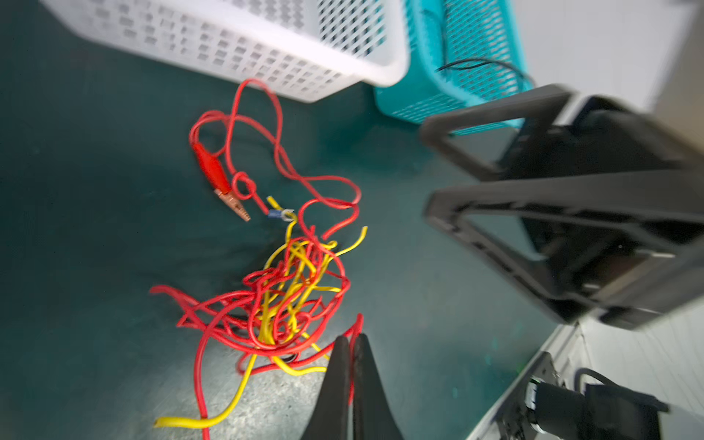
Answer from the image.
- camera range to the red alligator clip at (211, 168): 0.199 m
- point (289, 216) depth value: 0.229 m
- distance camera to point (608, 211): 0.085 m
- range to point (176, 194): 0.187 m
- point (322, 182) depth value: 0.260 m
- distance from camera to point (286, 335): 0.186 m
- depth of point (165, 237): 0.179 m
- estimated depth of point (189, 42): 0.167 m
